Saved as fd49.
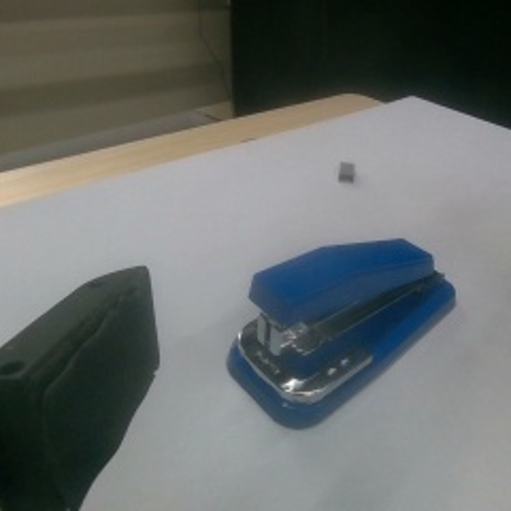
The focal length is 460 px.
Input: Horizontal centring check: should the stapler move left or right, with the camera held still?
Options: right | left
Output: left
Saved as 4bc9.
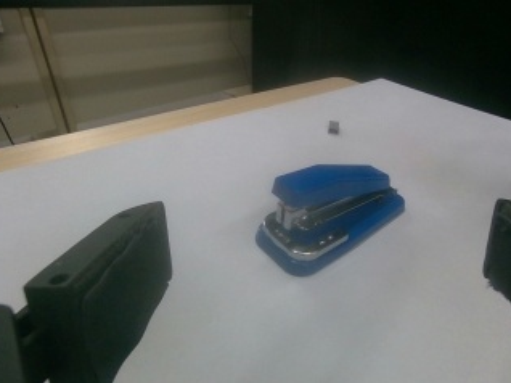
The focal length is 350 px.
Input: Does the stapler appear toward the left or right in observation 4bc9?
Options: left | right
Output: right
